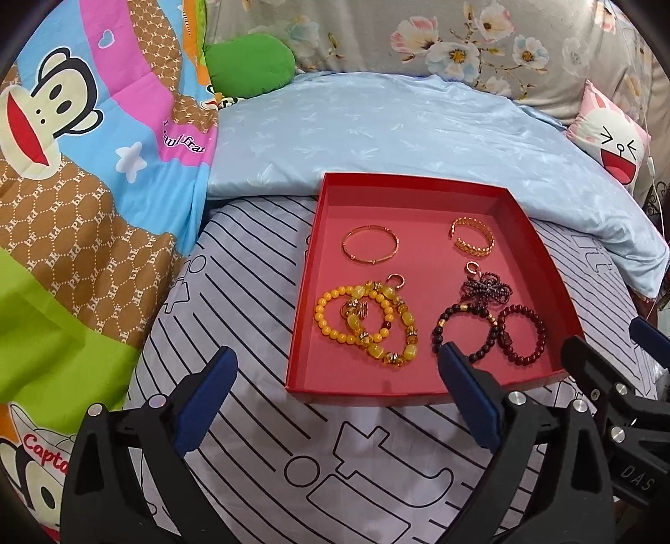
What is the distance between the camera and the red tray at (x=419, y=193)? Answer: 293 mm
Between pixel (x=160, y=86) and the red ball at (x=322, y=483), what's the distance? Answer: not found
